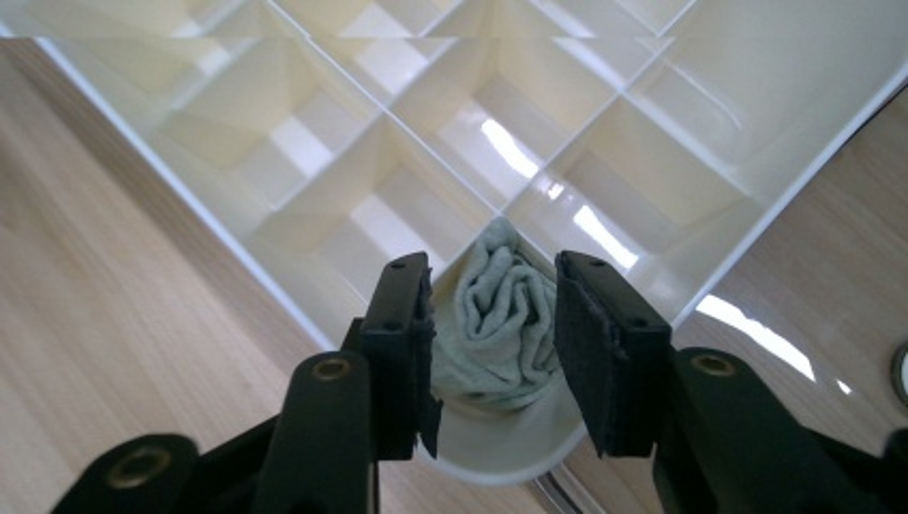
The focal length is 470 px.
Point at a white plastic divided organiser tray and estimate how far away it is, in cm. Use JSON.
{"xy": [615, 157], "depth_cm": 19.7}
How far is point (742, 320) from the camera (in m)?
0.194
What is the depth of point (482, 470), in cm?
11.7
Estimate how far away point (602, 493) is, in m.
0.185
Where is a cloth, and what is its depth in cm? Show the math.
Location: (495, 367)
Edges: (496, 219), (496, 407)
Size in the image = 407 - 219 = 188 px
Real size ≈ 6.3 cm
Depth = focal length * real size / size in the image = 470 * 6.3 / 188 = 15.8 cm
